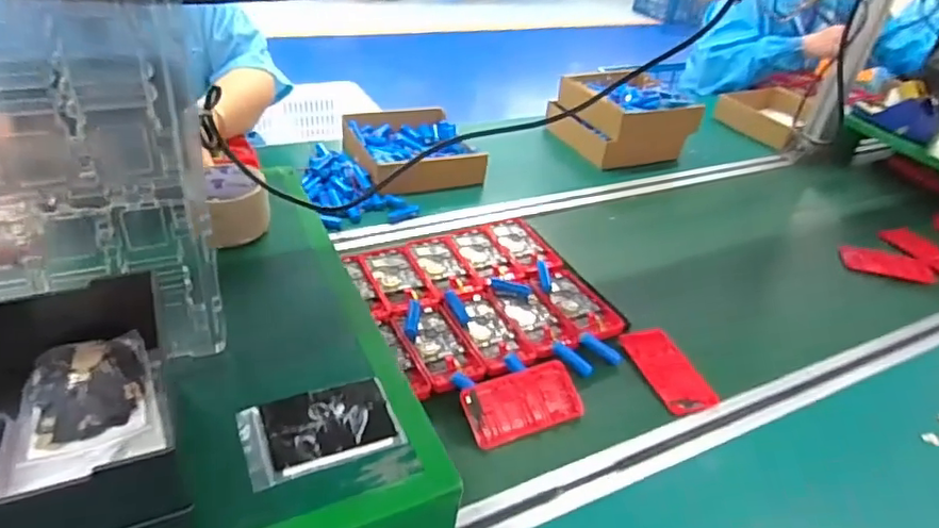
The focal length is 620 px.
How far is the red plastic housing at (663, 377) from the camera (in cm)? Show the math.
Edge pixels: (636, 331), (700, 411)
Actual span ≈ 11.7 cm
Apparent span = √((700 − 636)² + (411 − 331)²) = 102 px
Depth = focal length × actual span ÷ apparent span = 620 × 11.7 ÷ 102 = 71.1 cm
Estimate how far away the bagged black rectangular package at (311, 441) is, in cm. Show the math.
Edge pixels: (243, 453), (390, 404)
Actual span ≈ 11.7 cm
Apparent span = √((390 − 243)² + (453 − 404)²) = 155 px
Depth = focal length × actual span ÷ apparent span = 620 × 11.7 ÷ 155 = 46.8 cm
